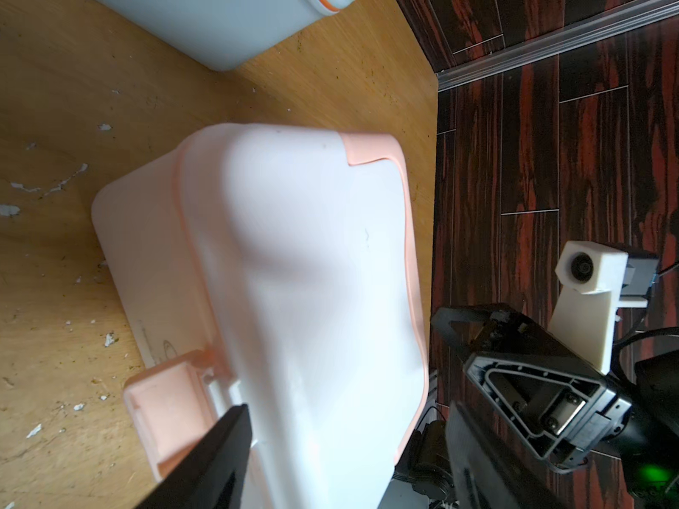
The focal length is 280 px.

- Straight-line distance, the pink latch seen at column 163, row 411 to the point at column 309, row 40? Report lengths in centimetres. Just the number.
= 38.4
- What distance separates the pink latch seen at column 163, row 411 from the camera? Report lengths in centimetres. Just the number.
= 11.8
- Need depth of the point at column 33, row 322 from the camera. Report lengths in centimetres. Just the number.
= 16.4
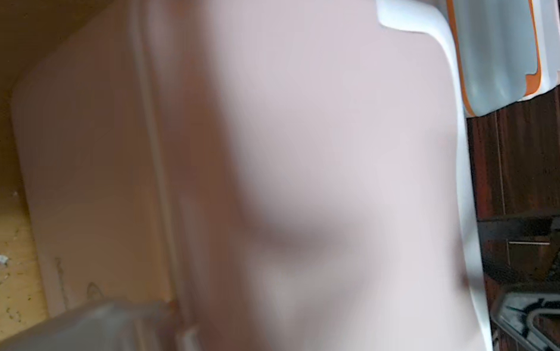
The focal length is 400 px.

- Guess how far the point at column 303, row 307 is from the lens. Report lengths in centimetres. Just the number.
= 10.4
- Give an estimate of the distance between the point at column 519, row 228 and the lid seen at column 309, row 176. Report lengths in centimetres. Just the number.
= 19.2
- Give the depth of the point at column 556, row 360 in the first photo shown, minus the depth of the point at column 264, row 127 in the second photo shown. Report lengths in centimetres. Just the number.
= 8.8
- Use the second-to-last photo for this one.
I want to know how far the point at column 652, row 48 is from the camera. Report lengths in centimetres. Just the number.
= 54.4
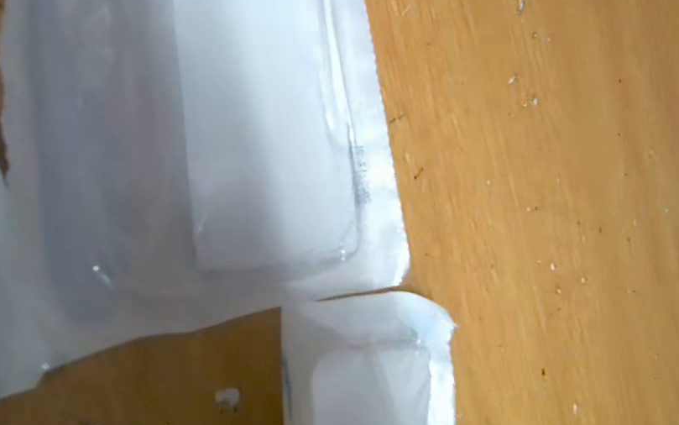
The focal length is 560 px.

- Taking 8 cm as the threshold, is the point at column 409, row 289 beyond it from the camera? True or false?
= true
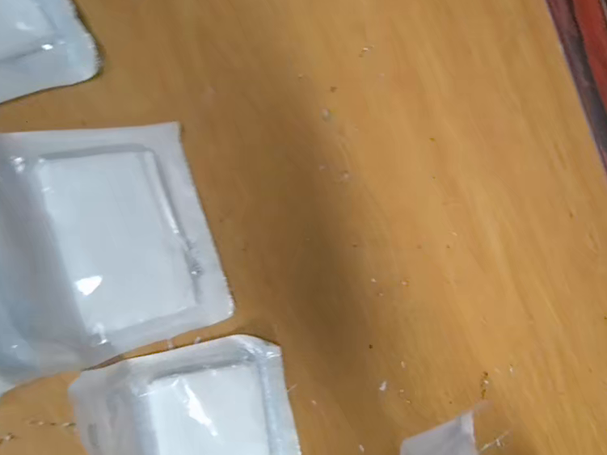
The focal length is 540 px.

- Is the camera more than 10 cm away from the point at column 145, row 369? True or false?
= true
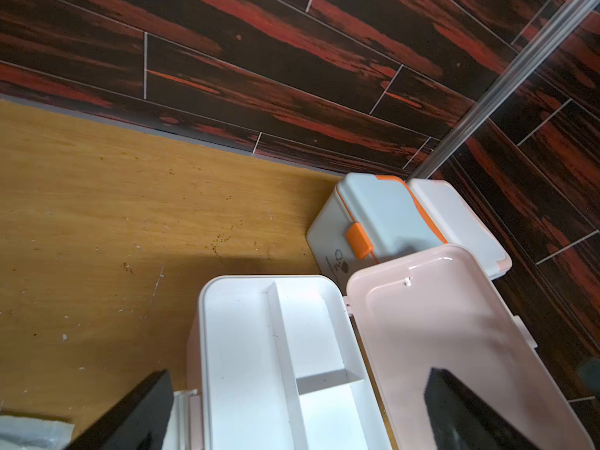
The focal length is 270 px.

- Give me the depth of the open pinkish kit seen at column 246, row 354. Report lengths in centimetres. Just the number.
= 24.1
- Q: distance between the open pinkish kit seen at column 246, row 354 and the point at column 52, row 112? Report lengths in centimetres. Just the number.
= 49.5
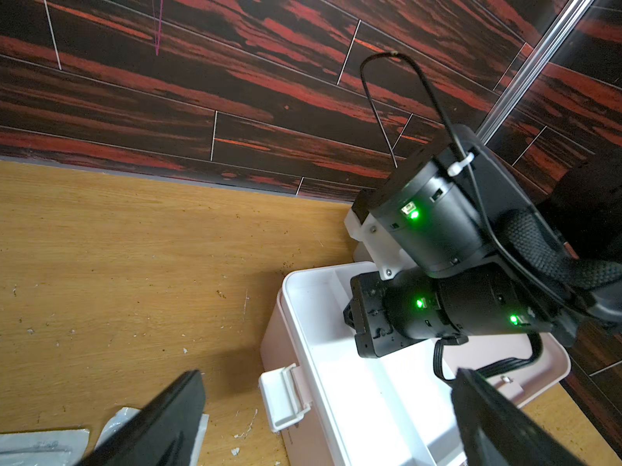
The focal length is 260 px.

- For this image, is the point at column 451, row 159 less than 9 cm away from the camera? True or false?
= false
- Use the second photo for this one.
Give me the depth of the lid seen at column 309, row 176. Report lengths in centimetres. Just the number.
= 10.8
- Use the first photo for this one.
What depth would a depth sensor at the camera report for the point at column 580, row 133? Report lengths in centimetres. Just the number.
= 59.7
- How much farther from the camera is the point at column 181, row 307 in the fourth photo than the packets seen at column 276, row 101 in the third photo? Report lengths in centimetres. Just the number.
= 13.7
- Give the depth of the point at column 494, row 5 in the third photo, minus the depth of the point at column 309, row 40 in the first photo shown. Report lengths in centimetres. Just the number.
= -11.8
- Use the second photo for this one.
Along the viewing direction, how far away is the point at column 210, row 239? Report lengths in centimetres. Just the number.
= 10.0
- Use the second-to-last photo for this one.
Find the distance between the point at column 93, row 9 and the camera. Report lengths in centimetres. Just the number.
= 36.8
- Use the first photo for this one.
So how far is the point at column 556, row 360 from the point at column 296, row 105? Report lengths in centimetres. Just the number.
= 33.2
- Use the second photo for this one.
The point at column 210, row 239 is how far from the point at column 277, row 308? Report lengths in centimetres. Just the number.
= 2.2
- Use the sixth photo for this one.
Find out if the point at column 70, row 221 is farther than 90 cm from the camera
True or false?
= false
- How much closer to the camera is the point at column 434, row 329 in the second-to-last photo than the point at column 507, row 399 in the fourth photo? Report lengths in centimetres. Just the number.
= 8.1
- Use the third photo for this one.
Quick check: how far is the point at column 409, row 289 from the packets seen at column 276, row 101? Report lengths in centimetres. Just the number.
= 7.0
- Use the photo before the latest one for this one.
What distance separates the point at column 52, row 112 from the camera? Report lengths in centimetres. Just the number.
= 43.3
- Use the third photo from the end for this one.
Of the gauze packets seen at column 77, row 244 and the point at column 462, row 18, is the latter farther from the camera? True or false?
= true
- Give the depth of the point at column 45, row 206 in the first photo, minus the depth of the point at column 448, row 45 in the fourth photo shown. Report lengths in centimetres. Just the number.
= -26.9
